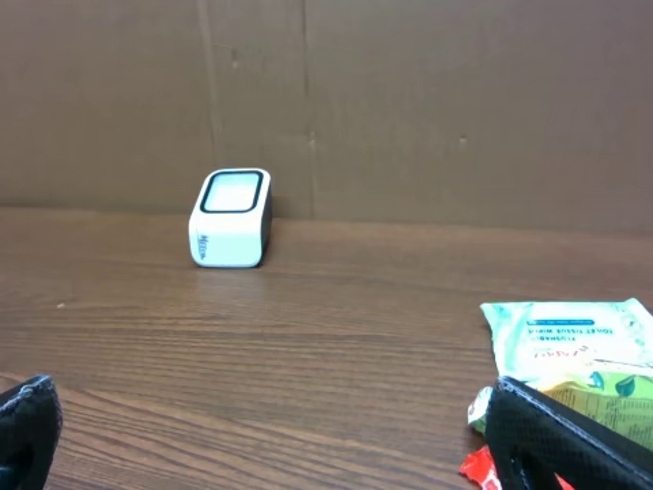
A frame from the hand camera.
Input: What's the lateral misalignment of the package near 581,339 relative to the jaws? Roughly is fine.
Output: right 9 inches
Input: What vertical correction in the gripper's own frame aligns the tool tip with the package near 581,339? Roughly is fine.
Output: down 5 inches
